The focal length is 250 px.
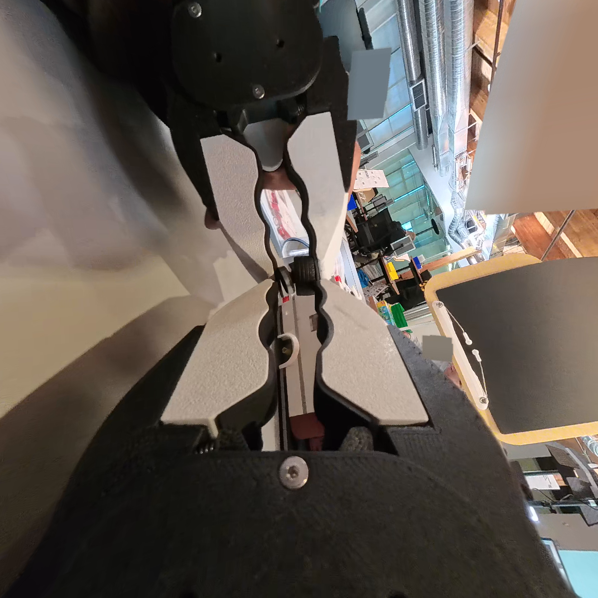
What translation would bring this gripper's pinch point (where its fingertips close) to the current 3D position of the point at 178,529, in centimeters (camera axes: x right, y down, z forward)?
(-1.9, 4.8, -10.2)

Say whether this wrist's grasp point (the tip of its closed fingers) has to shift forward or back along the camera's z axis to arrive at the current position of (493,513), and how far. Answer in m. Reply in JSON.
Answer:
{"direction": "back", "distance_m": 0.097}

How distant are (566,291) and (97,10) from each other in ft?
2.455

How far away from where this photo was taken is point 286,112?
13.0cm

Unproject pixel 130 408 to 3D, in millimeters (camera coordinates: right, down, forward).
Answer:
(-44, 29, 66)

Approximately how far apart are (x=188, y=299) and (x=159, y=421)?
11.6cm

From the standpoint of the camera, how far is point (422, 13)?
400.9 cm

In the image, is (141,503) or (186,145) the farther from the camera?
(186,145)

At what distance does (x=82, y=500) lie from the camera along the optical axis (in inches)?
1.94

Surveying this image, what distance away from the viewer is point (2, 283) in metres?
0.094

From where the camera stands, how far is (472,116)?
4831 millimetres

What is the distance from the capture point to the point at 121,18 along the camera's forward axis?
0.153 meters

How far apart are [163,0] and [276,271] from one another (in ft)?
0.560

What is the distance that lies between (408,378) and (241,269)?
0.620ft

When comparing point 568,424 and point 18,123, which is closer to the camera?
point 18,123

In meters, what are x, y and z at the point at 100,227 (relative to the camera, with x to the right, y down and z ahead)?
(-0.106, -0.038, 0.134)

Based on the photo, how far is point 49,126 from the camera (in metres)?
0.130

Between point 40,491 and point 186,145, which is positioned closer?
point 40,491

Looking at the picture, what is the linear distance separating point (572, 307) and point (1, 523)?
2.413 ft

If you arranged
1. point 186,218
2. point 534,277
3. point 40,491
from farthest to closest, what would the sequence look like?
point 534,277, point 186,218, point 40,491

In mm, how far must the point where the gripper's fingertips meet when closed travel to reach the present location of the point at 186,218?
113

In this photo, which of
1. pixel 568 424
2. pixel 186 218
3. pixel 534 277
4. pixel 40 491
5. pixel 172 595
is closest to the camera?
pixel 172 595

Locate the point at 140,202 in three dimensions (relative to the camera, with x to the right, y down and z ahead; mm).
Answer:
(-103, -62, 162)

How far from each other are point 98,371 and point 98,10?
0.213 metres

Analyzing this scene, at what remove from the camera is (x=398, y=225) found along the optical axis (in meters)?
3.882

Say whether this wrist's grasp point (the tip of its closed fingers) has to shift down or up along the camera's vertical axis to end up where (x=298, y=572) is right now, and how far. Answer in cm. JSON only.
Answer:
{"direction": "down", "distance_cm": 5.1}

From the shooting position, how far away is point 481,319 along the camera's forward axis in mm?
507
